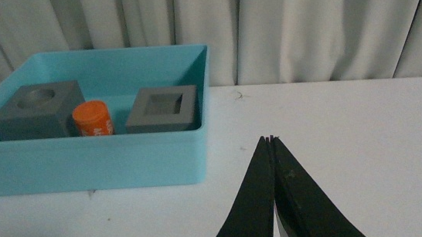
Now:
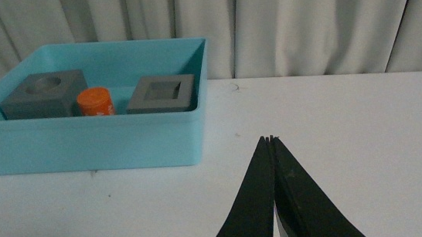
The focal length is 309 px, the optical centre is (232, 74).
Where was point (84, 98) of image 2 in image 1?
[80, 113]
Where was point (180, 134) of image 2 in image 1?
[183, 153]
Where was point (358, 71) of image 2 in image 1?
[365, 77]
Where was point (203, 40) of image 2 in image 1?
[205, 47]
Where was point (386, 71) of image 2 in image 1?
[394, 76]
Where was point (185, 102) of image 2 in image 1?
[187, 117]
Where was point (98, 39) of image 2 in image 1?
[93, 46]
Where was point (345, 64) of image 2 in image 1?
[352, 69]
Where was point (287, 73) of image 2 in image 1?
[292, 80]
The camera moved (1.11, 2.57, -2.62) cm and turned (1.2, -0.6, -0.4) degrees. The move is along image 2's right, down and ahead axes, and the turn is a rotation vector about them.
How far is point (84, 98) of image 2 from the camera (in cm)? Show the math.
Match in image 1: (80, 113)
Lens distortion: small
Without the rotation = (80, 113) rotated by (-1.2, 0.6, 0.4) degrees = (83, 118)
Disparity in y = 118 − 98 = 20 px
Pixels from centre = 118 − 74 = 44 px
Depth = (focal length × move down − pixels from centre × move ahead) / disparity = (309 × 2.57 − 44 × (-2.62)) / 20 = (794.13 − (-115.28)) / 20 = 909.41 / 20 = 45.5 cm
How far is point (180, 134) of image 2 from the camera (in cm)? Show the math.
Match in image 1: (183, 153)
Lens distortion: small
Without the rotation = (183, 153) rotated by (-1.2, 0.6, 0.4) degrees = (185, 159)
Disparity in y = 159 − 134 = 25 px
Pixels from centre = 159 − 74 = 85 px
Depth = (focal length × move down − pixels from centre × move ahead) / disparity = (309 × 2.57 − 85 × (-2.62)) / 25 = (794.13 − (-222.7)) / 25 = 1016.83 / 25 = 40.7 cm
